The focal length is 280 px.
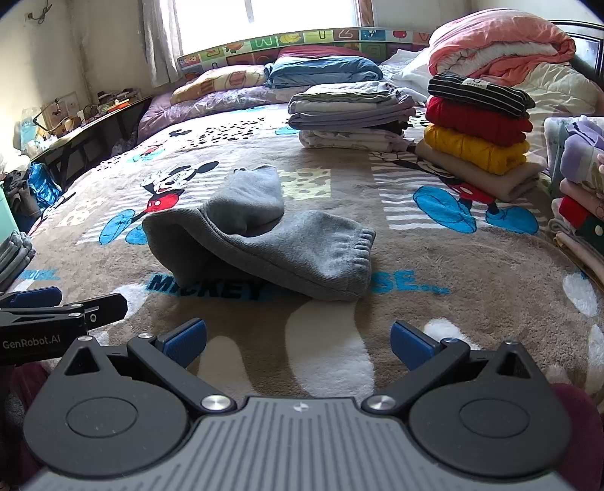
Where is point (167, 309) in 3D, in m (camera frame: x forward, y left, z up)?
(0.304, 0.156, -0.063)

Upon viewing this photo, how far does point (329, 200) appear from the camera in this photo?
17.38 inches

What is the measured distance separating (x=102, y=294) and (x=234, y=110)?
120.1 cm

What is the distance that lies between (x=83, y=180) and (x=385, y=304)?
113.3 centimetres

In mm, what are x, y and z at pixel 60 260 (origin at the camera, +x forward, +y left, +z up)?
(420, 485, -9)

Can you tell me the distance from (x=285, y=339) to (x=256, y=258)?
0.266 feet

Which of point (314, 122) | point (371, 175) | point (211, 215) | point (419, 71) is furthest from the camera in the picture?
point (419, 71)

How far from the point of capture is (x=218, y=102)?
49.14 inches

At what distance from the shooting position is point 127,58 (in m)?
1.383

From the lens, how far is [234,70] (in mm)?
1276

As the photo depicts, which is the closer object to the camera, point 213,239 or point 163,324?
point 213,239

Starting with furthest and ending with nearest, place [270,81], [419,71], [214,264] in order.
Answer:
[270,81] → [419,71] → [214,264]

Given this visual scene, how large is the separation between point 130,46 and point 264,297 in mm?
2200

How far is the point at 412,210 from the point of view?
1.288 ft

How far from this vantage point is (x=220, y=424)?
4.9 centimetres

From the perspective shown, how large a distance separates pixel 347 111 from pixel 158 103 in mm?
1513

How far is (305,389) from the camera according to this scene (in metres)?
0.220

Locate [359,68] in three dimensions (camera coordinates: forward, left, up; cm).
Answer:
(113.3, -29.5, 91.5)

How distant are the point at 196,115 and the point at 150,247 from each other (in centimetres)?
128.9

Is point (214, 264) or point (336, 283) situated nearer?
point (336, 283)

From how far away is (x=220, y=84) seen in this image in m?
1.279

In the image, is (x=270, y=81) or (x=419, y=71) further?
(x=270, y=81)

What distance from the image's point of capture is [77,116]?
134.7 centimetres
